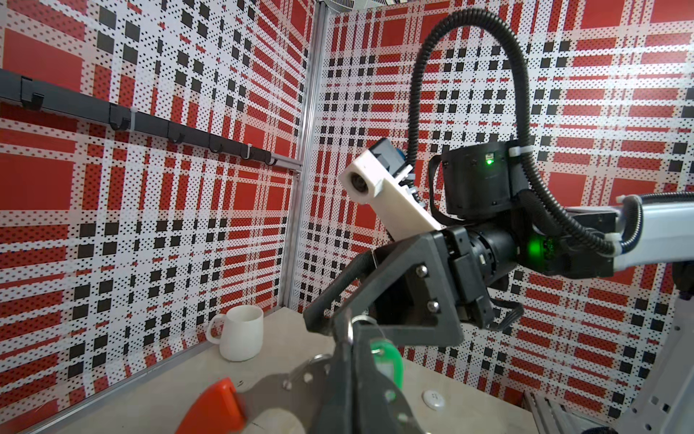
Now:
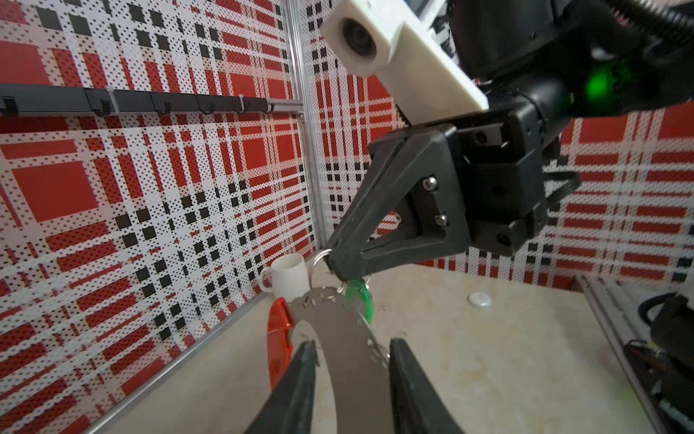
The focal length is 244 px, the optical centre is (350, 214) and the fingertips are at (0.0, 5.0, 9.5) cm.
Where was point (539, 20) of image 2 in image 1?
[500, 194]
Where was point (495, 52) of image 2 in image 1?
[467, 204]
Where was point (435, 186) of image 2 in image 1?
[426, 274]
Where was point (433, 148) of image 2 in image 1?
[423, 243]
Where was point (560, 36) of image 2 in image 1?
[512, 208]
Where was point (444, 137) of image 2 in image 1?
[431, 237]
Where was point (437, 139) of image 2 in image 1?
[426, 237]
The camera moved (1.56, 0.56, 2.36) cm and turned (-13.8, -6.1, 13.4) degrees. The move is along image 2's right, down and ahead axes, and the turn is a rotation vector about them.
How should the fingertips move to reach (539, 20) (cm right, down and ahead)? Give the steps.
Match in image 1: (500, 194)
Lens distortion: small, but non-square pixels can throw off triangulation
Estimated depth ≈ 14.0 cm
Right of the camera ≈ 10.8 cm
Down from the camera ≈ -10.5 cm
Offset = (right, down, depth) - fingertips = (10.8, -10.5, 14.0) - (0.0, 5.0, 9.5) = (10.8, -15.5, 4.5) cm
Between the fingers? no
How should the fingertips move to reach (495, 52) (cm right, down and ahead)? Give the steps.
Match in image 1: (467, 204)
Lens distortion: small, but non-square pixels can throw off triangulation
Estimated depth ≈ 15.7 cm
Right of the camera ≈ 9.3 cm
Down from the camera ≈ -9.8 cm
Offset = (right, down, depth) - fingertips = (9.3, -9.8, 15.7) - (0.0, 5.0, 9.5) = (9.3, -14.8, 6.2) cm
Between the fingers? no
